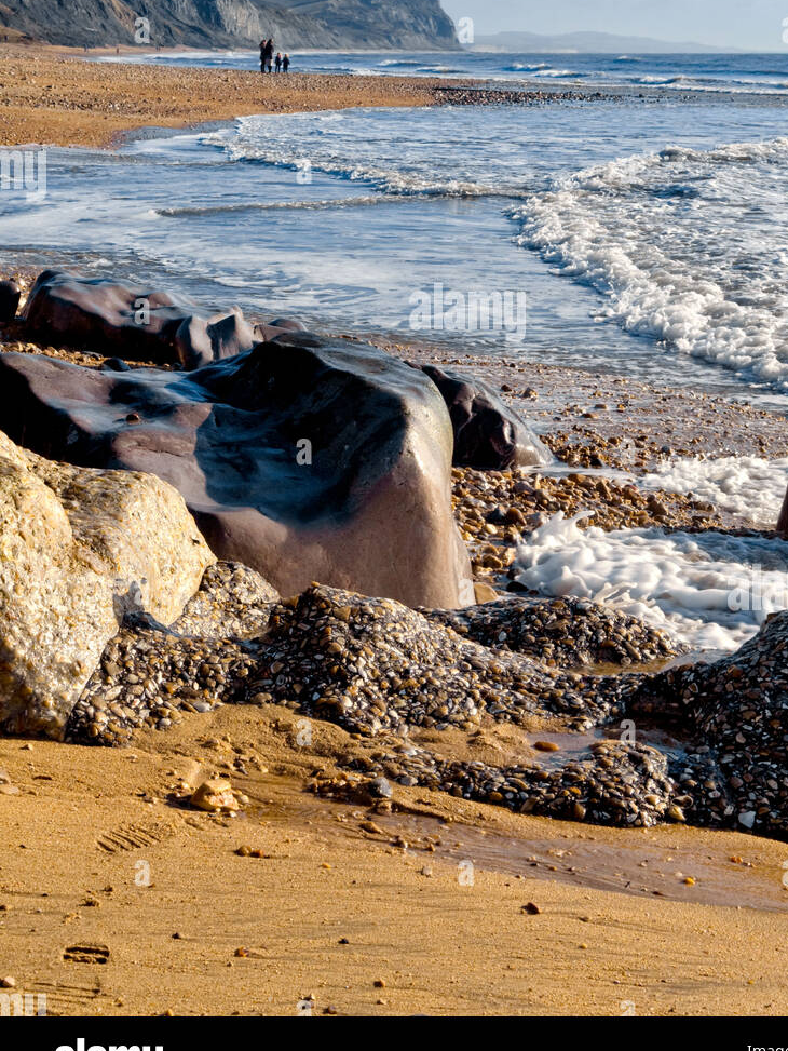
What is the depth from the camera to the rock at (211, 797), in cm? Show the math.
Opposite edges: (189, 799), (237, 799)
Actual size across the view: about 13.5 cm
Size in pixels = 237 - 189 = 48 px
Focal length: about 1190 px
Distance from the camera = focal length * actual size / size in pixels = 1190 * 13.5 / 48 = 334.7 cm
